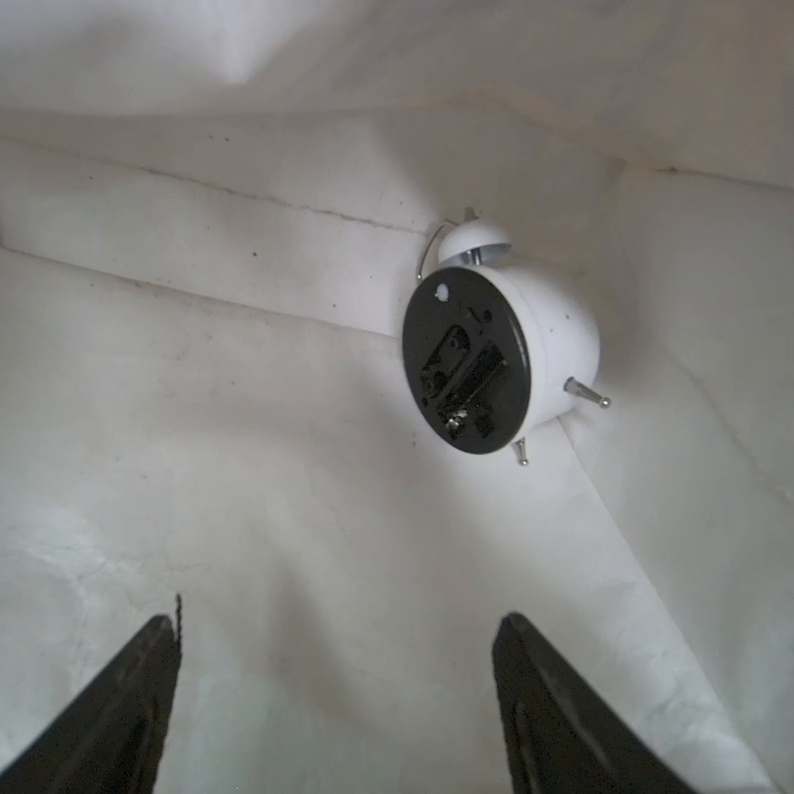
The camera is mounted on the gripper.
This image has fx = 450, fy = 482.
Centering the claw on the alarm clock at column 492, row 358 means moving it 61 millimetres to the right and 18 millimetres up.
To be level with the alarm clock at column 492, row 358, the gripper must still advance 107 millimetres.
